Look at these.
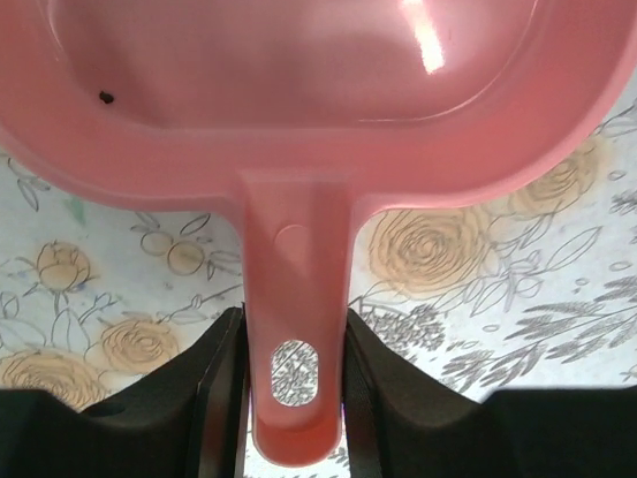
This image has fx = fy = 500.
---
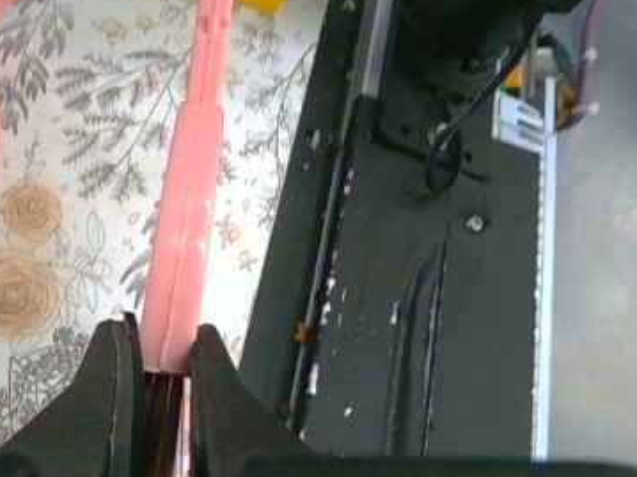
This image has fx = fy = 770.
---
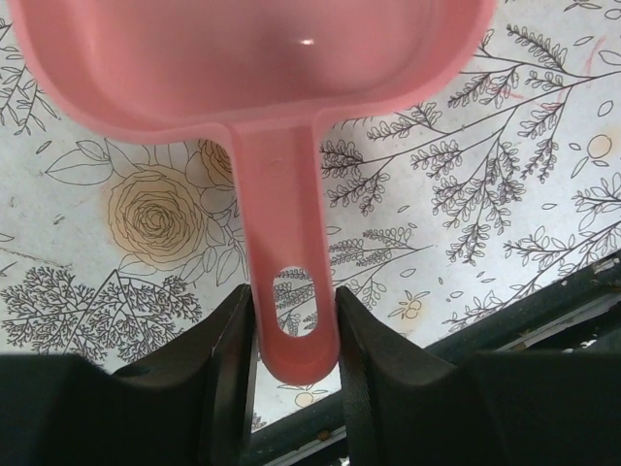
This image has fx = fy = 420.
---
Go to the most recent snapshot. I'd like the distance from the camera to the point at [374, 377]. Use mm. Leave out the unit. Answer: 67
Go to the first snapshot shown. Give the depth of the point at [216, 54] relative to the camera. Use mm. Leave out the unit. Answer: 123
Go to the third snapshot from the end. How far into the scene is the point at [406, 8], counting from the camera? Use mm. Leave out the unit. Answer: 121
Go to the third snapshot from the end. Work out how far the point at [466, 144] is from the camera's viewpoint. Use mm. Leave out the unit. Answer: 124
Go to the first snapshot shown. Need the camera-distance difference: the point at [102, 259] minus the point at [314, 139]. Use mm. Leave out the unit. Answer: 21
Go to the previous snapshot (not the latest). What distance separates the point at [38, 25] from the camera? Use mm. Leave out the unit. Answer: 380
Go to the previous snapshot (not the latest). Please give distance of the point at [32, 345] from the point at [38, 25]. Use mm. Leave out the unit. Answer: 172
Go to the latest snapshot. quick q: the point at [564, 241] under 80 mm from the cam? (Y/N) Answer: N
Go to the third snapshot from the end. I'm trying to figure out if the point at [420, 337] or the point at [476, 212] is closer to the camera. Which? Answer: point at [476, 212]
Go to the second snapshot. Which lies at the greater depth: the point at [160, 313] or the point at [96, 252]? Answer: point at [96, 252]
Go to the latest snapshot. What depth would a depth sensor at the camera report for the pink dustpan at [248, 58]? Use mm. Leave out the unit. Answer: 131
